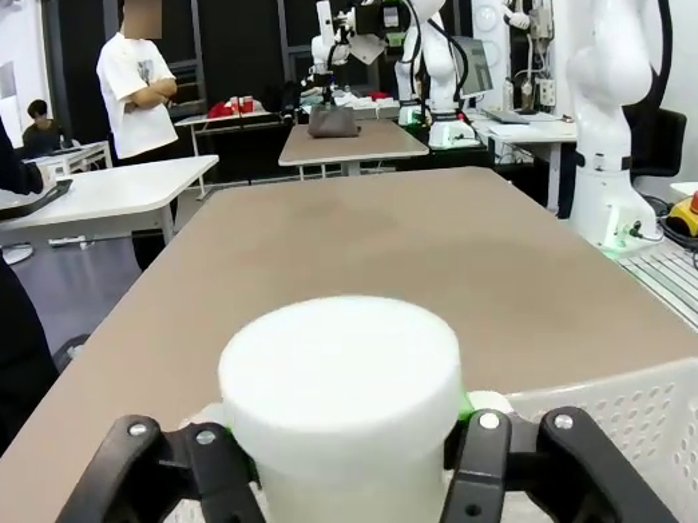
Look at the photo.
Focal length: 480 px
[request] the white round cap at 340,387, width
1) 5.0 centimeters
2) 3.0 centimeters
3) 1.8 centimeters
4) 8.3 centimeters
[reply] 1)
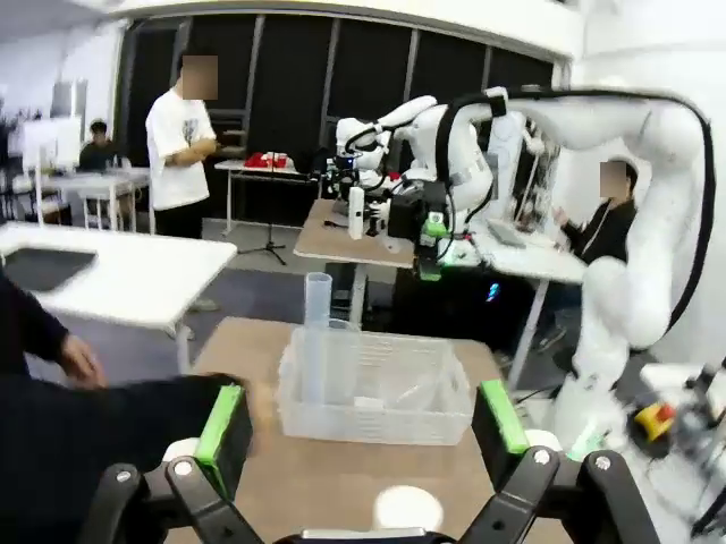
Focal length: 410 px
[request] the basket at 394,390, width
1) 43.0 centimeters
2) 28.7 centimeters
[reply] 2)
